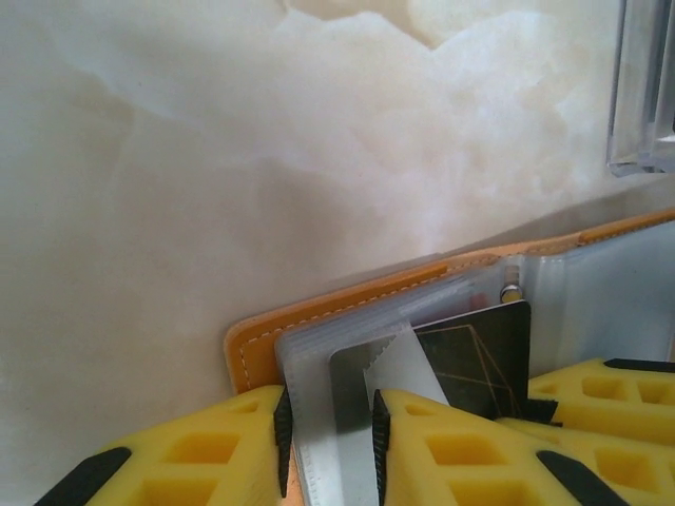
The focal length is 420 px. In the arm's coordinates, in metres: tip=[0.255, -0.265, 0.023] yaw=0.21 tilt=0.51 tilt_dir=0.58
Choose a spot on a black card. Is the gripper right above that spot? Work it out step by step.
Black card: pixel (477, 352)
Where the gripper would land: (334, 407)
Offset right in the picture ≈ 0.037 m
Offset up in the picture ≈ 0.009 m
Picture right, in the arm's axes = (cos(yaw), sin(yaw)) = (cos(0.21), sin(0.21)) = (0.978, 0.208)
Picture up, in the arm's axes = (-sin(yaw), cos(yaw)) = (-0.208, 0.978)
Move = offset right × picture right + offset up × picture up = 0.037 × (0.978, 0.208) + 0.009 × (-0.208, 0.978) = (0.034, 0.016) m
Target = tip + move = (0.255, -0.265) + (0.034, 0.016) = (0.289, -0.249) m
Distance to move = √(0.034² + 0.016²) = 0.038 m
Lined up (within 0.02 m)? 0.038 ≥ 0.02, so no
